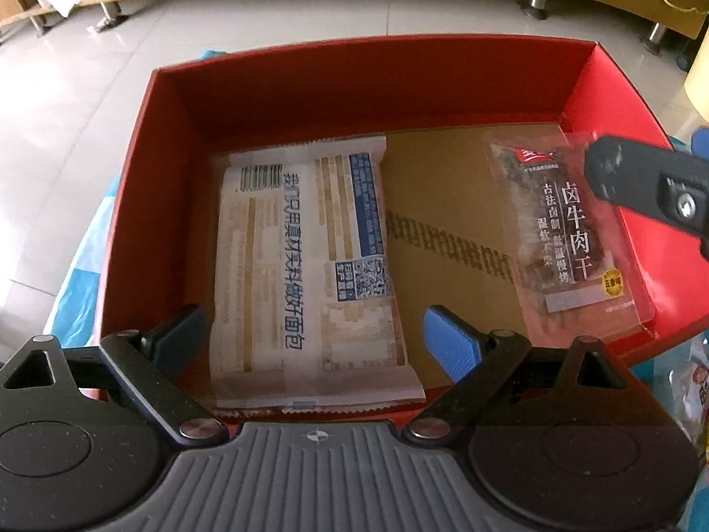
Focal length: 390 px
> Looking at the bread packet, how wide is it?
8.3 centimeters.
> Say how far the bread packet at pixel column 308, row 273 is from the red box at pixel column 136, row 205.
8.4 centimeters.
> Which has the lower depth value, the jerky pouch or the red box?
The red box.
